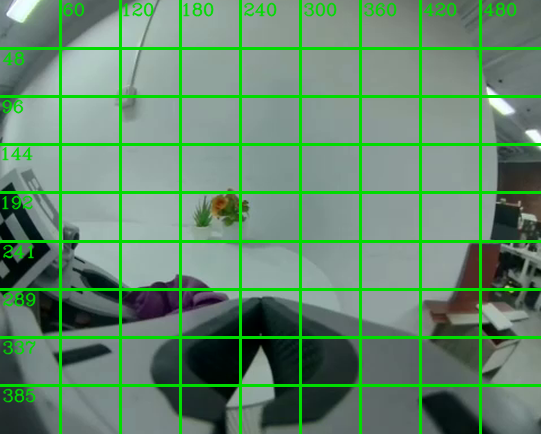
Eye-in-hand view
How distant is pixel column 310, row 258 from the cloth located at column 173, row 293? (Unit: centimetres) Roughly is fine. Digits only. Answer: 55
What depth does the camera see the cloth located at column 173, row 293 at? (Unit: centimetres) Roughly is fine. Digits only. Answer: 16
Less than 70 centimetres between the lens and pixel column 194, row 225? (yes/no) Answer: Yes
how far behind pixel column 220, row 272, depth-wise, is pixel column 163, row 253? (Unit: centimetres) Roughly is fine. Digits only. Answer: 6
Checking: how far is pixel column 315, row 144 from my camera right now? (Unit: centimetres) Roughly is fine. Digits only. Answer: 57
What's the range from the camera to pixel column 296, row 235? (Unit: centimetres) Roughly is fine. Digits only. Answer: 63
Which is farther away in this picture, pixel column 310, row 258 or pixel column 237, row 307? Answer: pixel column 310, row 258
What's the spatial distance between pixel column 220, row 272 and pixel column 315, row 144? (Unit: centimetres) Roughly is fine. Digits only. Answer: 52
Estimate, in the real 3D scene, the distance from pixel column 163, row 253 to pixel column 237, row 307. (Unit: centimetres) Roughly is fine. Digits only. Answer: 38
